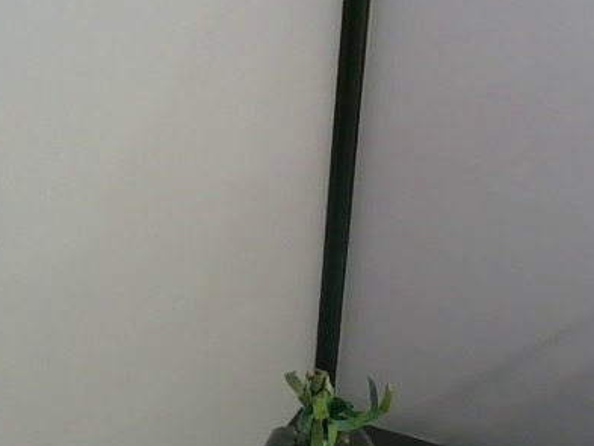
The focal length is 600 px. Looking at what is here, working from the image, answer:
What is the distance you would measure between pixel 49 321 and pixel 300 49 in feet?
1.34

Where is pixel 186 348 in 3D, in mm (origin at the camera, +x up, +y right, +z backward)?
(-117, -102, -549)

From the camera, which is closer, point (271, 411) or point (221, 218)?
point (221, 218)

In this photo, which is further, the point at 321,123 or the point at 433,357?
the point at 433,357

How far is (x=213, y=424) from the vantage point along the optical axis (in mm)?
631

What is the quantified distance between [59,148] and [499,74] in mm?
560

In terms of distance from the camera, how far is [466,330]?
33.11 inches

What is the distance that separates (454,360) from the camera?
0.86m

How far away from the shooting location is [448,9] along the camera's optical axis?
29.15 inches

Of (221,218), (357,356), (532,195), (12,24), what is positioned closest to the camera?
(12,24)

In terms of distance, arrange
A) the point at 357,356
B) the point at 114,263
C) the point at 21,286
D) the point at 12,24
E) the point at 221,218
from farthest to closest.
the point at 357,356 > the point at 221,218 > the point at 114,263 > the point at 21,286 > the point at 12,24

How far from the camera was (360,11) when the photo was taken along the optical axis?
766 millimetres

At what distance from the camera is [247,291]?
64.6cm

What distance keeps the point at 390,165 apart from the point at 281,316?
0.842 feet

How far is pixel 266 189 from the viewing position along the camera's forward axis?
64.4cm

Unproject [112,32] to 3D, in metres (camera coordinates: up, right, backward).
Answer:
(0.120, -0.117, -0.386)

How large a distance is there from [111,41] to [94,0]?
27 mm

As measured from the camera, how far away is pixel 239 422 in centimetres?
69.6

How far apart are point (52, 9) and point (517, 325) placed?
0.70 metres

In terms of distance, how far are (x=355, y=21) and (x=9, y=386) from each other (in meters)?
0.60

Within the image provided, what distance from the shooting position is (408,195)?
32.43 inches

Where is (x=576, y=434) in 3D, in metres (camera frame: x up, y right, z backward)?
(-0.302, 0.400, -0.814)

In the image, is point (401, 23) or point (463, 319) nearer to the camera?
point (401, 23)
